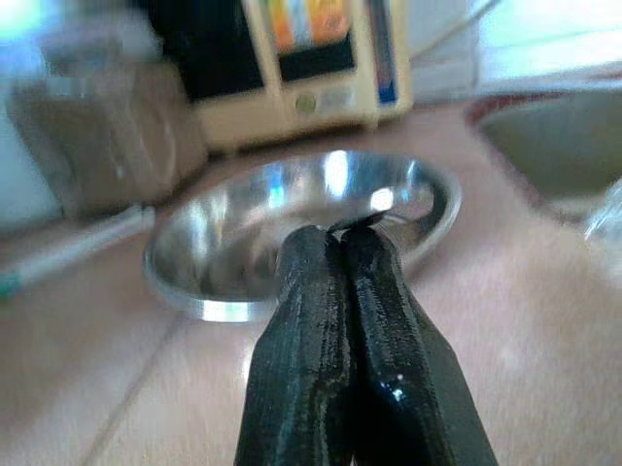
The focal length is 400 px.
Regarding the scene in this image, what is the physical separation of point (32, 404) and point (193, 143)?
25.3 cm

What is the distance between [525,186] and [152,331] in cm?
23.3

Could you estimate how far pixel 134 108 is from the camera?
11.65 inches

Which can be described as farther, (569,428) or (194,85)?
(194,85)

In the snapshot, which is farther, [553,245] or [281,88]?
[281,88]

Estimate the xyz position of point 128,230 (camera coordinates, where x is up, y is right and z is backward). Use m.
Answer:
(0.002, -0.145, -0.304)

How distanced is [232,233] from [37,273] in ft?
0.474

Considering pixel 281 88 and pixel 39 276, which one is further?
pixel 281 88

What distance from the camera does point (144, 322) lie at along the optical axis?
20.0cm

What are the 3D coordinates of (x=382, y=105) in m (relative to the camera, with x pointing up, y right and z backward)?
(0.120, 0.064, -0.365)

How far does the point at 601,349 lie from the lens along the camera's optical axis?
0.130m

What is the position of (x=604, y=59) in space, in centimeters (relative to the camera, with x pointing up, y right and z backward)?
(20.8, 34.8, -46.6)

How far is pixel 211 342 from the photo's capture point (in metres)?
0.176

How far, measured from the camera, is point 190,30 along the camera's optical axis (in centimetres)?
34.9

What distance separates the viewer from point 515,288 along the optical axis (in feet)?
0.538

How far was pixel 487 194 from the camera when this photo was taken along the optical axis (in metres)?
0.243

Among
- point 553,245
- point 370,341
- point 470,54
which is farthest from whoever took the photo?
point 470,54

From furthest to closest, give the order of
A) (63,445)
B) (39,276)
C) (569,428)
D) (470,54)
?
(470,54) → (39,276) → (63,445) → (569,428)

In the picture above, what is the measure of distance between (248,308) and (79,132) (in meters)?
0.239

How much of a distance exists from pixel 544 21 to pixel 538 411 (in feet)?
1.626

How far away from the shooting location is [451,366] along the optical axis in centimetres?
6.0

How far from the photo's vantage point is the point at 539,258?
0.178m

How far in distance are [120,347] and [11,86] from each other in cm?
22.9
